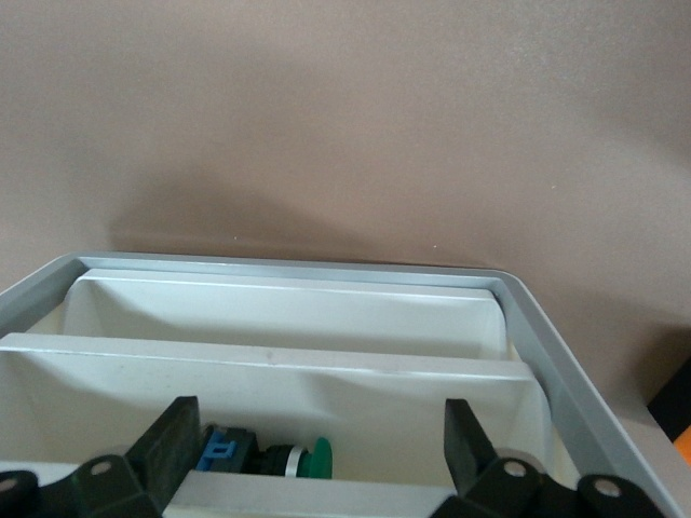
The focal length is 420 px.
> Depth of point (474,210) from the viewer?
245 millimeters
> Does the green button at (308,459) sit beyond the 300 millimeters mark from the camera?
nope
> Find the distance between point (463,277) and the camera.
252 millimeters
